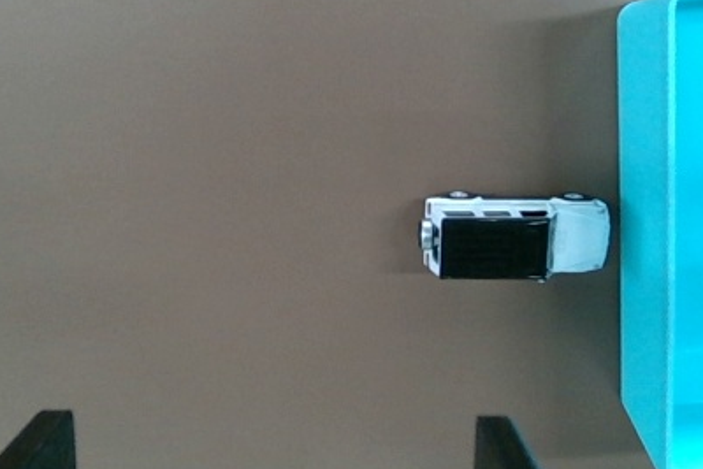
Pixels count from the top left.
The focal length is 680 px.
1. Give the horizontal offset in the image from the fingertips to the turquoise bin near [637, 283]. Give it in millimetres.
219 millimetres right to line up with the turquoise bin near [637, 283].
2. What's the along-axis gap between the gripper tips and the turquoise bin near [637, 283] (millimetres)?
That'd be 278 millimetres.
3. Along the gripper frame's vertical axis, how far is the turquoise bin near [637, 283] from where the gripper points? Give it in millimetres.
The gripper's vertical error to the turquoise bin near [637, 283], expressed in its own frame, is 41 millimetres down.
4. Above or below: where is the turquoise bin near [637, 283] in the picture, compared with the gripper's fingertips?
The turquoise bin near [637, 283] appears above the gripper's fingertips in the picture.
